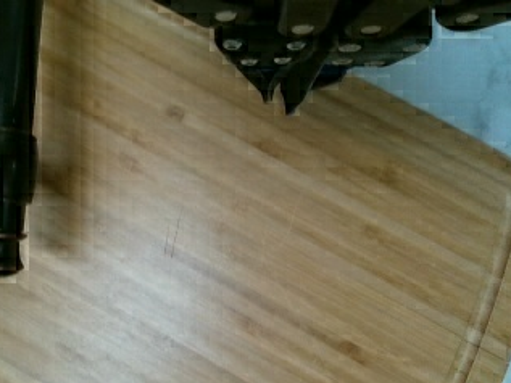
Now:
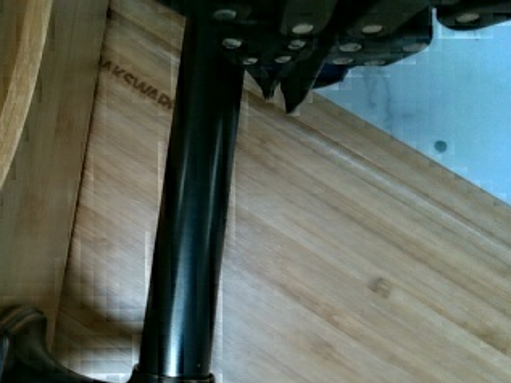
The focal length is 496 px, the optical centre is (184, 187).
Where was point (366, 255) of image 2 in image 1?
[164, 87]
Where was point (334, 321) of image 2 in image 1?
[138, 140]
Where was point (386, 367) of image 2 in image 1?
[180, 174]
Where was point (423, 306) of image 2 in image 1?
[210, 125]
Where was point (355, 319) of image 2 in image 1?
[155, 138]
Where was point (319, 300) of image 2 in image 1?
[126, 125]
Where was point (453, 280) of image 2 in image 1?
[235, 103]
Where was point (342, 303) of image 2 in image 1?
[145, 126]
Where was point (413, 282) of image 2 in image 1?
[202, 106]
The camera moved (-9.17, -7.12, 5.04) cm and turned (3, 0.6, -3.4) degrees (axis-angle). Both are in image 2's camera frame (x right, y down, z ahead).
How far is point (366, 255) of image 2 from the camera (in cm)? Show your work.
In image 1: (164, 87)
Lens distortion: small
With the camera's turn undone = (164, 87) rotated by (-3, -0.6, 3.4) degrees = (164, 113)
Shift in x = 164 - 366 = -202 px
Pixels from centre = 164 - 184 = -20 px
Depth = (focal length * move right - pixels from centre * move ahead) / shift = (496 * (-9.17) - (-20) * 5.04) / (-202) = (-4548.32 - (-100.8)) / (-202) = -4447.52 / (-202) = 22.0 cm
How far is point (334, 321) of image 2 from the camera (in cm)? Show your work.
In image 1: (138, 140)
Lens distortion: small
With the camera's turn undone = (138, 140) rotated by (-3, -0.6, 3.4) degrees = (135, 163)
Shift in x = 135 - 334 = -199 px
Pixels from centre = 135 - 184 = -49 px
Depth = (focal length * move right - pixels from centre * move ahead) / shift = (496 * (-9.17) - (-49) * 5.04) / (-199) = (-4548.32 - (-246.96)) / (-199) = -4301.36 / (-199) = 21.6 cm
